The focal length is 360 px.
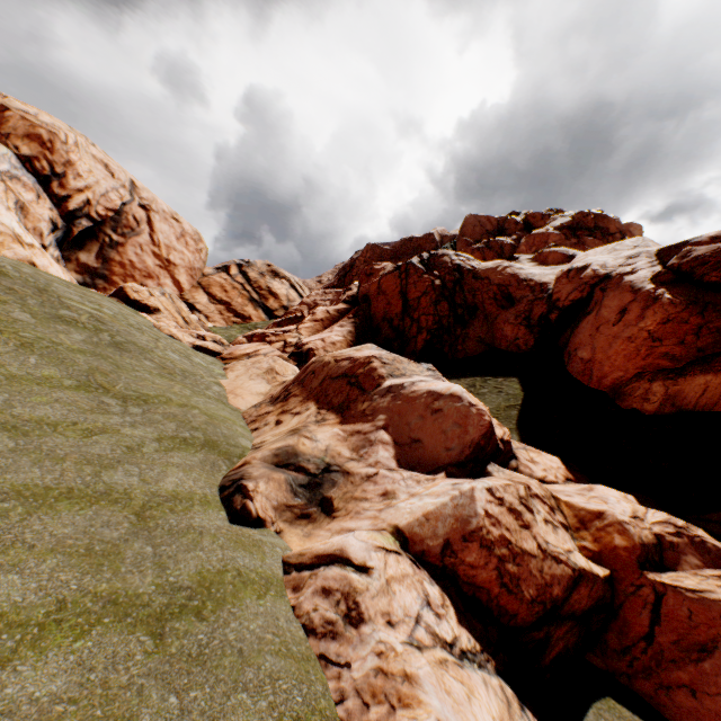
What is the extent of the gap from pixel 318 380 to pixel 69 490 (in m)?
10.8

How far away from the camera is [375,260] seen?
72.4 m

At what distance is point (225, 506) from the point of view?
1020 cm

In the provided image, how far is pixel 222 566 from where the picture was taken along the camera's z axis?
7906mm

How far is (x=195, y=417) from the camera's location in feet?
47.0

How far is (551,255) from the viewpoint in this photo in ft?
131

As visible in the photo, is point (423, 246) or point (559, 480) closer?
point (559, 480)

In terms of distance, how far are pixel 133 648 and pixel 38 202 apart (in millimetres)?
40835

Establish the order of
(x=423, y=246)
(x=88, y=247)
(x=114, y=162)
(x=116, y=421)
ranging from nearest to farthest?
(x=116, y=421) → (x=88, y=247) → (x=114, y=162) → (x=423, y=246)

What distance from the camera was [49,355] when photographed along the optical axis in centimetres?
1369

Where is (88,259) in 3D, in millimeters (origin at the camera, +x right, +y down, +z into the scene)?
(-29739, -11021, 39406)

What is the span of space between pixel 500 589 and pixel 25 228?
42217 millimetres

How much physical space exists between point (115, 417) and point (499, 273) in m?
33.0

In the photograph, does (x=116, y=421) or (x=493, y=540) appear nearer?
(x=493, y=540)

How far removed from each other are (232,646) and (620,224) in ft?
225

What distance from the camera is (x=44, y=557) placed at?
6750mm

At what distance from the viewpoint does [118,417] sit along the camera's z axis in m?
12.2

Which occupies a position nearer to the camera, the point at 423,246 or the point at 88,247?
the point at 88,247

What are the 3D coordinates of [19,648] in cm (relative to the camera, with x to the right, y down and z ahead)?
(-506, 428, 536)

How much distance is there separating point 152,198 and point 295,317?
25815 mm

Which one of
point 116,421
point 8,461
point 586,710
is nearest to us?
point 8,461

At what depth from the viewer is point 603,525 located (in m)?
12.2

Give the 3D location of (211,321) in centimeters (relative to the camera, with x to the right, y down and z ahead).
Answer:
(-2048, -533, 4947)
